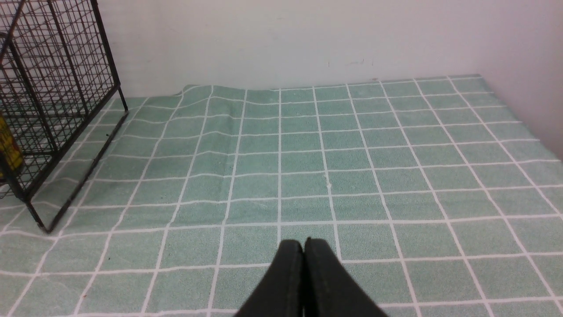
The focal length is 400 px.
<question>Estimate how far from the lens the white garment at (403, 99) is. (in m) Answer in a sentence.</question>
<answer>I can't tell, because I don't see any white garment.</answer>
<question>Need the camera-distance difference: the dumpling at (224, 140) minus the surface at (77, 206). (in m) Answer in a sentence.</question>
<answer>I don't see the dumpling anywhere in the frame.</answer>
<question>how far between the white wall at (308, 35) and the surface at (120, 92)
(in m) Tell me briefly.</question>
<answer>About 0.283 m, straight-line.</answer>
